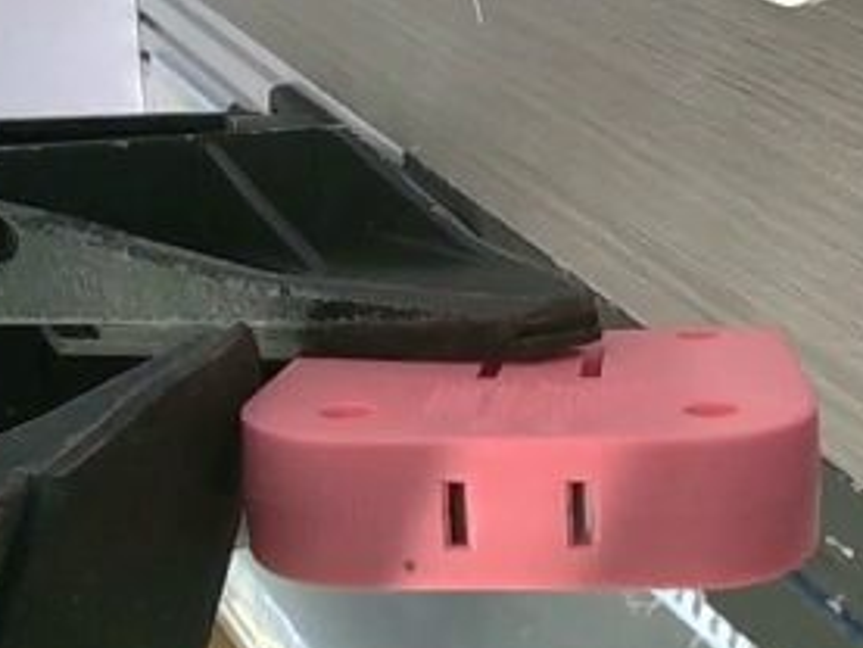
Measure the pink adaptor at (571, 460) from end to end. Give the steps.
Physical size ≈ 6.1 cm
Edges: (244, 466), (817, 457)
Size in the image = √((817 - 244)² + (466 - 457)²) = 573 px
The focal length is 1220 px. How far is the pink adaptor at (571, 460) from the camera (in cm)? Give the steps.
Depth = focal length · physical size / size in the image = 1220 · 6.1 / 573 = 13.0 cm
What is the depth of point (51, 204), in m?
0.185
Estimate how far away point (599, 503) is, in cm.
12.5
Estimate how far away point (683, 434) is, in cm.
12.5
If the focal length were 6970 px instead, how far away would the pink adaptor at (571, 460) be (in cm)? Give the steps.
Depth = focal length · physical size / size in the image = 6970 · 6.1 / 573 = 74.2 cm
